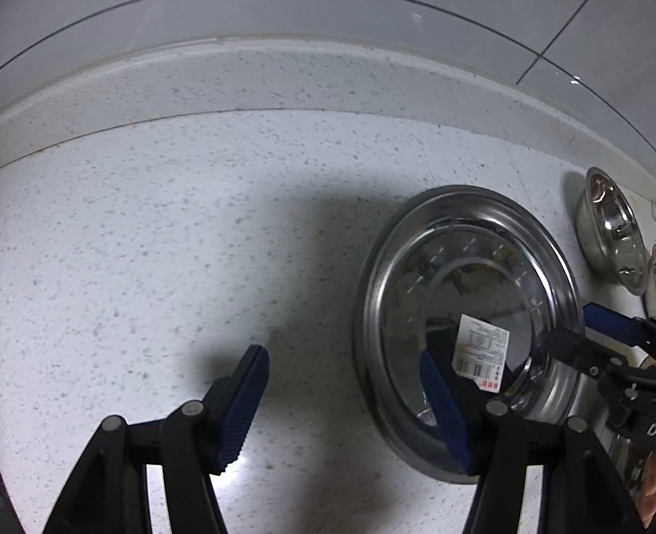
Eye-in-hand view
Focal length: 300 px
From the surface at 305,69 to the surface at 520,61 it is 139 millimetres.
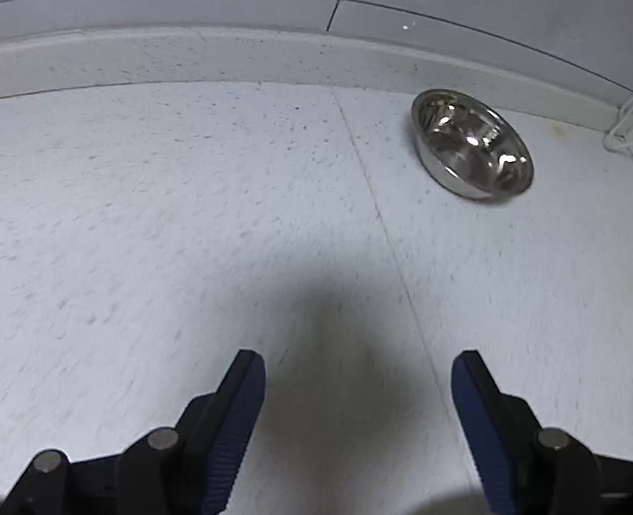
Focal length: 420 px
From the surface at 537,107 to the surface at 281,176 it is 376 millimetres.
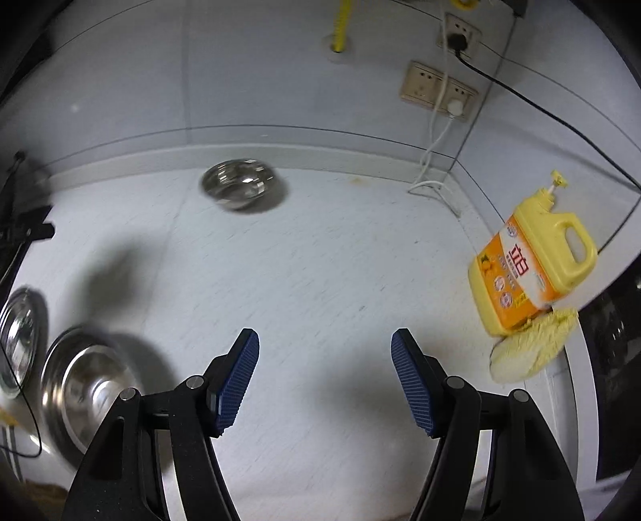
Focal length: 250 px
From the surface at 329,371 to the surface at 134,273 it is 310 millimetres.
